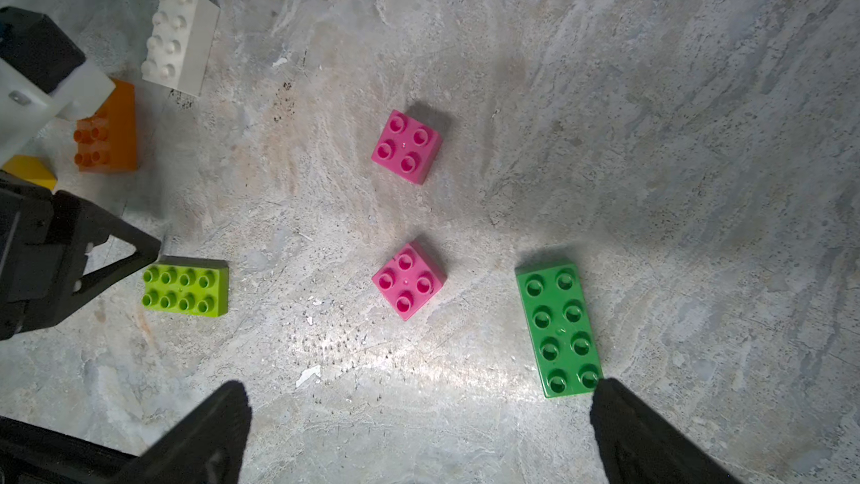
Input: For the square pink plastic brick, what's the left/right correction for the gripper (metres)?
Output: 0.005 metres left.
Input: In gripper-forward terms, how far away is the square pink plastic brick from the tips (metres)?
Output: 0.100 metres.
